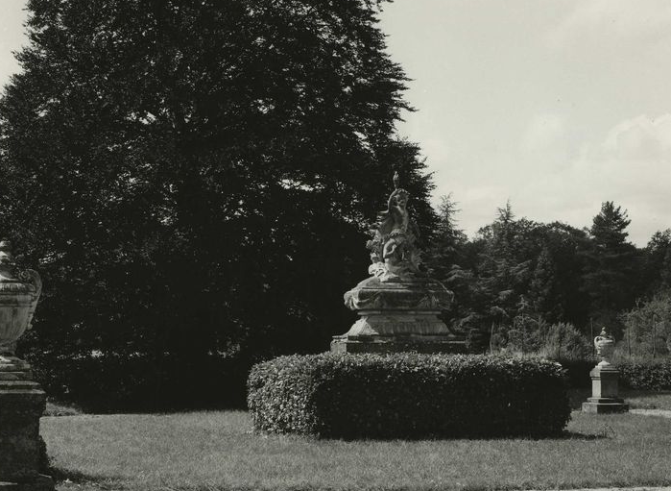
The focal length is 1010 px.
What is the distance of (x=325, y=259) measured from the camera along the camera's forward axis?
25.0m

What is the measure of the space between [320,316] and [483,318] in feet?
114

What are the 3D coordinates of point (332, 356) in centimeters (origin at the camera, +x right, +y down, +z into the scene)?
(-4, 168, 1533)

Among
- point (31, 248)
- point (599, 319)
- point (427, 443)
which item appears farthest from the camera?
point (599, 319)

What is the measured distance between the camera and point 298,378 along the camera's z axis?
15.4 metres

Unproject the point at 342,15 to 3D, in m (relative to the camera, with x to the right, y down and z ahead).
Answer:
(0.18, -6.09, 26.64)

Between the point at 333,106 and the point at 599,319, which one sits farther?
the point at 599,319

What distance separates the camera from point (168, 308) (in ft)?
78.5

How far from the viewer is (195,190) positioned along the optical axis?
24.5m

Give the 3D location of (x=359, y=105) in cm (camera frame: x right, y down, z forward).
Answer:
(63, -368, 2644)

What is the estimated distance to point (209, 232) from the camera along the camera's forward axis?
949 inches

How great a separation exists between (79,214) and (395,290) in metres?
9.30

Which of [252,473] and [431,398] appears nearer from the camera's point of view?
[252,473]

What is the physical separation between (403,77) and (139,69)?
7246mm

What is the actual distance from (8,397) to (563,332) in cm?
3363

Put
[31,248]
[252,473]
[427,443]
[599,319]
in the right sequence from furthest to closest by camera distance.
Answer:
[599,319] → [31,248] → [427,443] → [252,473]

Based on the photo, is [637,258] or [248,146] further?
[637,258]

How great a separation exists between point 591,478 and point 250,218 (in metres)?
15.2

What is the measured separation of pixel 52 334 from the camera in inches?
950

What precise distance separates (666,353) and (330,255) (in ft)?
60.3

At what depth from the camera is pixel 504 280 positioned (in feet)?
204

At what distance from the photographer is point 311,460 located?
484 inches

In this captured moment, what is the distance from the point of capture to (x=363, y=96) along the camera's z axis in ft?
87.0
